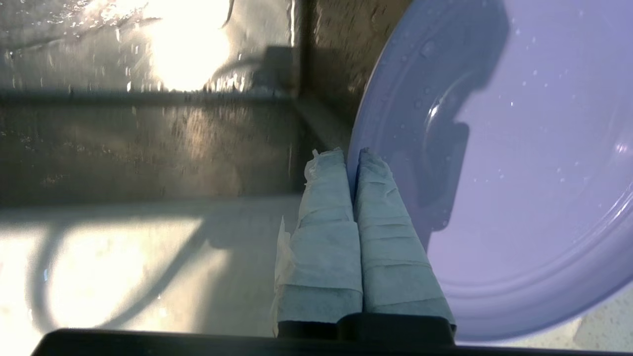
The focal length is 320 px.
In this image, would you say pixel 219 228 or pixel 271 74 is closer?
pixel 219 228

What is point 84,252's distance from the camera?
0.432 feet

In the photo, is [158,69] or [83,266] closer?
[83,266]

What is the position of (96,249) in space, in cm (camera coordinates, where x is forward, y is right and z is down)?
(13.3, -9.3, 3.0)

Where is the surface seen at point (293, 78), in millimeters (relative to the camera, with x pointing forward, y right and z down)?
(328, -24, -103)

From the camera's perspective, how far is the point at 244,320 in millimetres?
161

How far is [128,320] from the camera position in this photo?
0.146 m

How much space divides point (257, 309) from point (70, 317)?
8.2 centimetres

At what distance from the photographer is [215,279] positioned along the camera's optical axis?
5.94 inches

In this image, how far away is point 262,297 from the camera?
162mm

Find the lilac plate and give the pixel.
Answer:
[534, 163]

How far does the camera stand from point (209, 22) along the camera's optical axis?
30.0 centimetres

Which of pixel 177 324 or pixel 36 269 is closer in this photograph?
pixel 36 269

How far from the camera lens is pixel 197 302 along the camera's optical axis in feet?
0.497

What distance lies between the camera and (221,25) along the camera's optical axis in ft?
0.993

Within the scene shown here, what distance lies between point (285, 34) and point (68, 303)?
0.290m

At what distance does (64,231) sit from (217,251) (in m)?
0.062

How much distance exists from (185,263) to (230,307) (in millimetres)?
33
